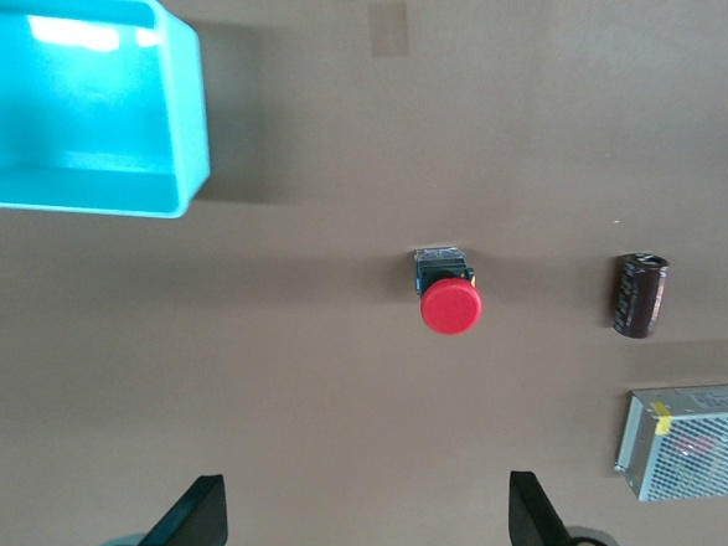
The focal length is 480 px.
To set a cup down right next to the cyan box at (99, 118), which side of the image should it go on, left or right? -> Left
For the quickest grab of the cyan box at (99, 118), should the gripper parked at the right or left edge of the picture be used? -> Left
